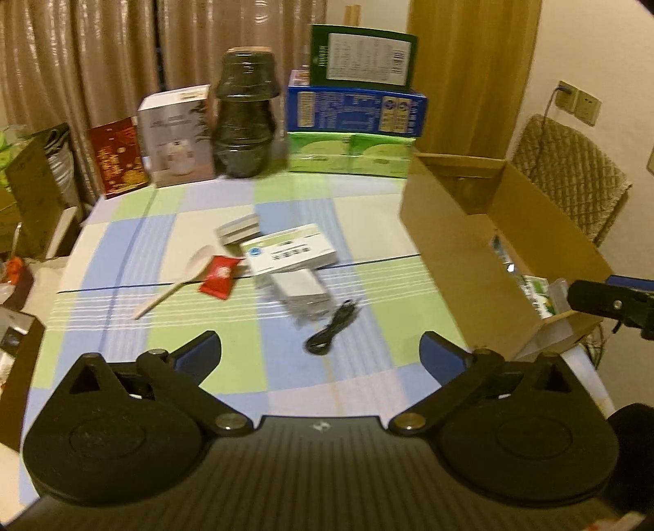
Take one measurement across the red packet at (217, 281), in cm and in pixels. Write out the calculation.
Physical size ≈ 5.6 cm
Edges: (212, 295), (227, 256)
Apparent size = sqrt((227 - 212)^2 + (295 - 256)^2) = 42 px
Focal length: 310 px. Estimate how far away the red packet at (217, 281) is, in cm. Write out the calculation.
Depth = focal length * physical size / apparent size = 310 * 5.6 / 42 = 41.3 cm
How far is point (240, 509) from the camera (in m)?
0.04
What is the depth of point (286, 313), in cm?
37.9
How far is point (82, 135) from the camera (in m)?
1.10
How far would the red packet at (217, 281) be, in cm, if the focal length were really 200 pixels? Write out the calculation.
Depth = focal length * physical size / apparent size = 200 * 5.6 / 42 = 26.7 cm
